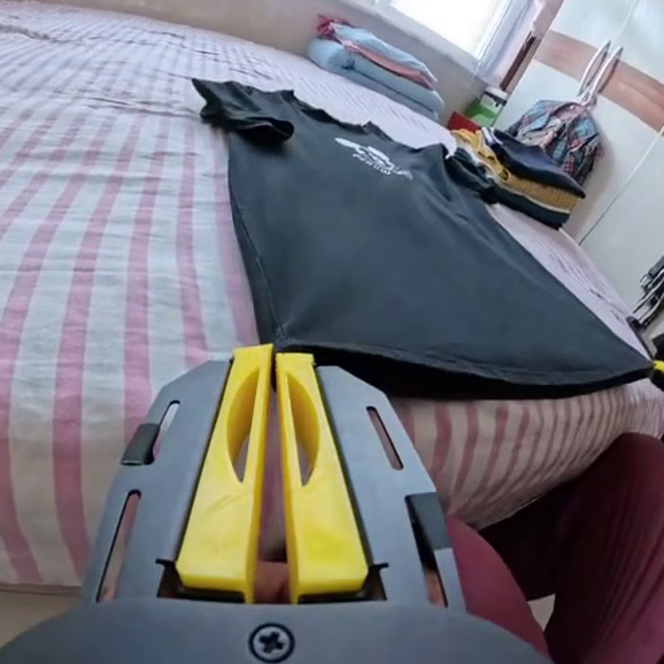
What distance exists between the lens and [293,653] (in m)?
0.04

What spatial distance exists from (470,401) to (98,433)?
0.27 m

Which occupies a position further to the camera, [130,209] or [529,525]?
[529,525]

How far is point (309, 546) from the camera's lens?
6.4 cm

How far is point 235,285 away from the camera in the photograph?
0.27m

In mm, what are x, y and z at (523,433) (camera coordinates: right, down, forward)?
(184, 92, 330)

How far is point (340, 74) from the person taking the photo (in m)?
1.47

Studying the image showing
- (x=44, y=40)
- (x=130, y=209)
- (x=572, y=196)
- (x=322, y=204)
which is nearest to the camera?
(x=130, y=209)

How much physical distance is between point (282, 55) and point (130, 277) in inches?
64.43

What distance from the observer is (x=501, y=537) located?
1.876ft

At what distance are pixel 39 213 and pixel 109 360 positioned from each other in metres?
0.16

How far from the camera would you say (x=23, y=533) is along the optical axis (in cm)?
13.4

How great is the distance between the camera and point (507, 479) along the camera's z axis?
34.1 centimetres

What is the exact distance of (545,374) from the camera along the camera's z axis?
35.3 centimetres

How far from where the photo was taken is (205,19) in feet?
4.68

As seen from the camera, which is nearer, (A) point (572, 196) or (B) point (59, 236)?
(B) point (59, 236)

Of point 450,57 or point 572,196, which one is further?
point 450,57

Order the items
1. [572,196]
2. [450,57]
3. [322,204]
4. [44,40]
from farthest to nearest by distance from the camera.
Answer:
[450,57] > [572,196] > [44,40] > [322,204]

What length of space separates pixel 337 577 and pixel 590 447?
1.738 feet

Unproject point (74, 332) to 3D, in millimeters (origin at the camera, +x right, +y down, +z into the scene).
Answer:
(-139, -1, 174)

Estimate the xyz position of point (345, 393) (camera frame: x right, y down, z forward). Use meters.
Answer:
(0.004, 0.017, 0.103)

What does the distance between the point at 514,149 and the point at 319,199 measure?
90.5cm

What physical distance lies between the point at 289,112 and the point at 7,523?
2.443ft
